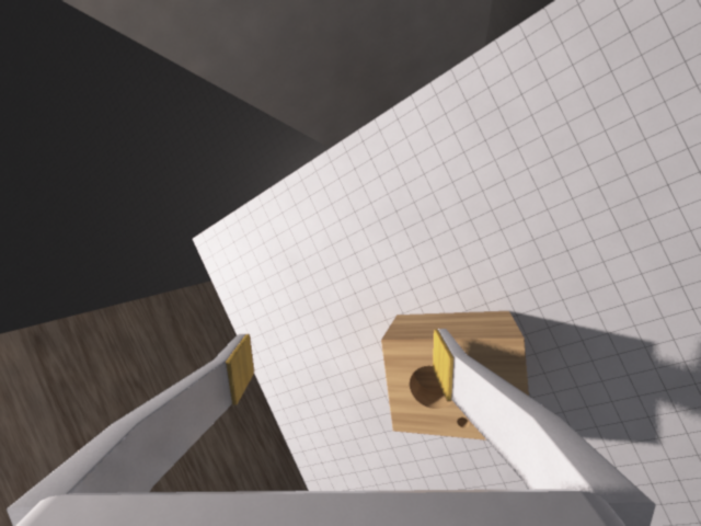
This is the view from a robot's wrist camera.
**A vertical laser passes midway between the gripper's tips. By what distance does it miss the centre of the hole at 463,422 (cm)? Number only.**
9

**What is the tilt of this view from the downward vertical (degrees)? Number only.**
21

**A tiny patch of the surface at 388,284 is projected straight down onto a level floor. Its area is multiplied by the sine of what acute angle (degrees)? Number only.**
90

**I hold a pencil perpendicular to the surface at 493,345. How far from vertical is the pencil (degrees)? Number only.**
1

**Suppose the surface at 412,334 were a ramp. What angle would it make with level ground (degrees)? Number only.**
89

